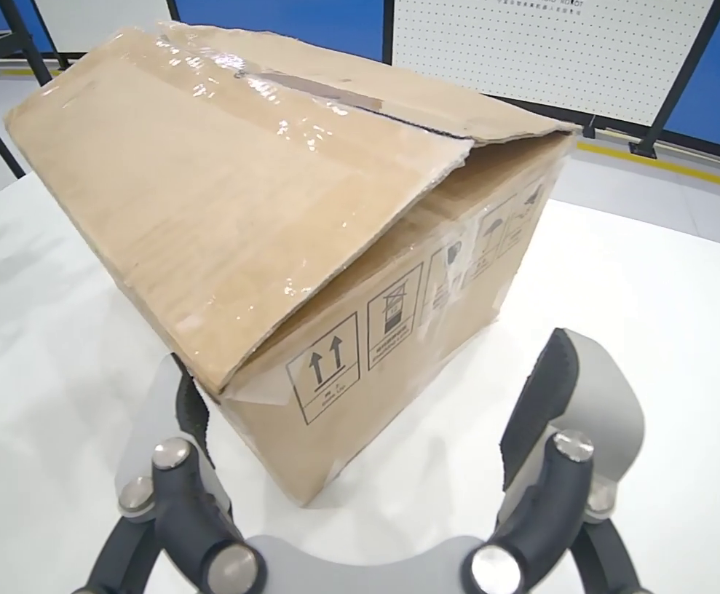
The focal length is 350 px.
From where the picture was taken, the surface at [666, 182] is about 165 cm away.
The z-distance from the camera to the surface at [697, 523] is 20 cm.
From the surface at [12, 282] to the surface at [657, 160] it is 254 cm.
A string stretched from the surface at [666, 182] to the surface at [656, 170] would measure 11 cm.
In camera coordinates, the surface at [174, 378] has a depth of 10 cm.
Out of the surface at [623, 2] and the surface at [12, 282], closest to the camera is the surface at [12, 282].
